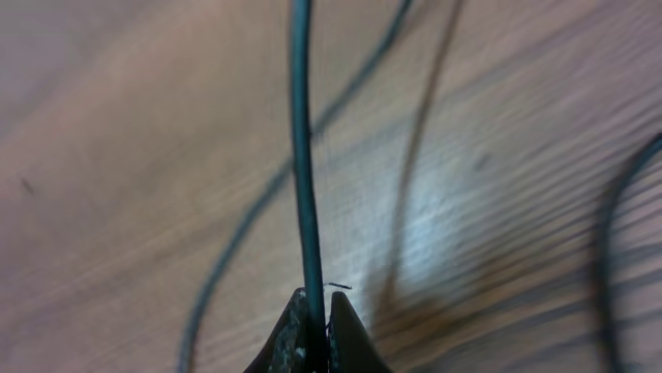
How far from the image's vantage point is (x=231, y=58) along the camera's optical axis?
0.639ft

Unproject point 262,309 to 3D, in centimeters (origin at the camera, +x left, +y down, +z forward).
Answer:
(3.1, 5.8, 15.7)

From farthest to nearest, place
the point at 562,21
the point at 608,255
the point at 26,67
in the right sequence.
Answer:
the point at 26,67, the point at 562,21, the point at 608,255

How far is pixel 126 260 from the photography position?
7.57 inches

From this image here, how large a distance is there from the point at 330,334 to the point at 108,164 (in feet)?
0.677

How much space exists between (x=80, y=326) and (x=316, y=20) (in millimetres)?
221

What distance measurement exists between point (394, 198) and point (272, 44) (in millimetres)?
111

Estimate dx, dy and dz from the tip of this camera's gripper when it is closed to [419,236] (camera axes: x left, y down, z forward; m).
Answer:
(-0.038, -0.013, 0.044)

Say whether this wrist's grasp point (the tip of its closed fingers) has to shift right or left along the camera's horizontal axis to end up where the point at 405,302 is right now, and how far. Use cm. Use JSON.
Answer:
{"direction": "right", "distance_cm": 3.2}

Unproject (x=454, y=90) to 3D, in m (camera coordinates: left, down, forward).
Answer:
(-0.055, -0.041, 0.146)

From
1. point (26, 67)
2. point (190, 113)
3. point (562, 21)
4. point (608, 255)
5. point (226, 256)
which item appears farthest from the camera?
point (26, 67)

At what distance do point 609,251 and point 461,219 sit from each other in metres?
0.049

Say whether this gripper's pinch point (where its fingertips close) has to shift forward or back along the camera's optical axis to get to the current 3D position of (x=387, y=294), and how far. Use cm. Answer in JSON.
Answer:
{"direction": "forward", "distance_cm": 4.4}

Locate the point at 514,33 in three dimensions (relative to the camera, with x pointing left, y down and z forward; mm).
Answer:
(-80, -65, 142)

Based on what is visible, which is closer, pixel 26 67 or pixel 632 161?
pixel 632 161

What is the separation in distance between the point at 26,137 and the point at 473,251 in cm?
31.5

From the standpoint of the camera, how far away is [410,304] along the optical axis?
0.135 meters

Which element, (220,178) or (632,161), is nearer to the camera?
(632,161)

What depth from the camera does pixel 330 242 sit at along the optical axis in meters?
0.152

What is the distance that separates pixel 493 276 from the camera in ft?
0.416

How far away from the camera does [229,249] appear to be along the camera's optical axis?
0.170m

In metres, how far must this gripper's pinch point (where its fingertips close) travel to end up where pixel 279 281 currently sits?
0.067

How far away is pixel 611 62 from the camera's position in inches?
5.01

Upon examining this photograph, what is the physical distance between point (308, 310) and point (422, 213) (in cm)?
7.8

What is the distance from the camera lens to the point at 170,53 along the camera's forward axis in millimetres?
214

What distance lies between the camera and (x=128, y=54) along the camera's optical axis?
8.98 inches
